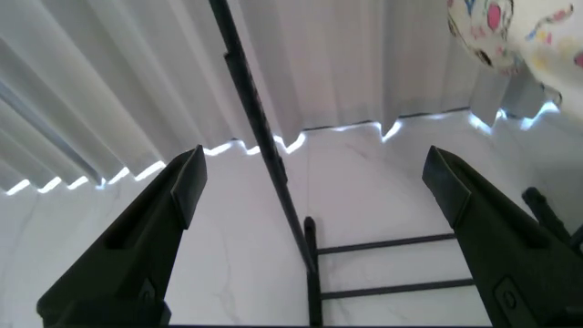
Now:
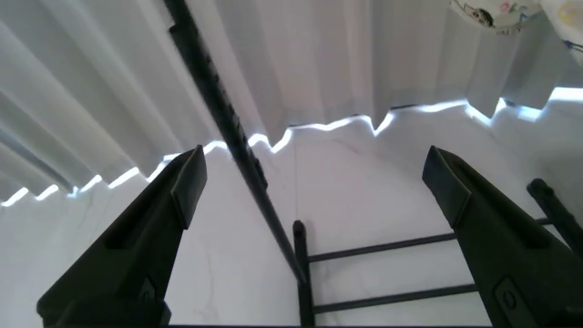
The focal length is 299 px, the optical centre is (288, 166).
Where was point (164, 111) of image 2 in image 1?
[188, 112]
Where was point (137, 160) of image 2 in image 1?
[163, 154]
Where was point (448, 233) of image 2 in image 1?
[448, 233]
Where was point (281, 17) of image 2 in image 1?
[300, 30]
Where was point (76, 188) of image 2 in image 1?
[104, 180]
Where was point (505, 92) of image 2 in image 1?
[504, 103]
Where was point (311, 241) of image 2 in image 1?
[321, 236]
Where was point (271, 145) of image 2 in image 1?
[286, 146]
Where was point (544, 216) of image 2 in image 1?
[536, 221]
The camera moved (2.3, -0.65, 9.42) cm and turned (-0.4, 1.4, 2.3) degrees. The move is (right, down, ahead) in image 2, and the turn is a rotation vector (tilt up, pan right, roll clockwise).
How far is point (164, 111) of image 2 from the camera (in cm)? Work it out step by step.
In image 1: (188, 112)
Lens distortion: small
Corrected for the turn = (188, 112) rotated by (0.4, -1.4, -2.3) degrees = (178, 114)
Disparity in x = 178 - 164 = 14 px
Pixels from centre = 178 - 288 = -110 px
Depth = (focal length × move right - pixels from centre × move ahead) / disparity = (299 × 2.3 - (-110) × 9.42) / 14 = (687.7 - (-1036.2)) / 14 = 1723.9 / 14 = 123.1 cm
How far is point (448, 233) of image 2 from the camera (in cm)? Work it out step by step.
In image 1: (448, 233)
Lens distortion: small
Corrected for the turn = (448, 233) rotated by (0.4, -1.4, -2.3) degrees = (441, 224)
Disparity in y = 224 - 233 = -9 px, too small to triangulate
Estimated depth ≈ 85.5 cm
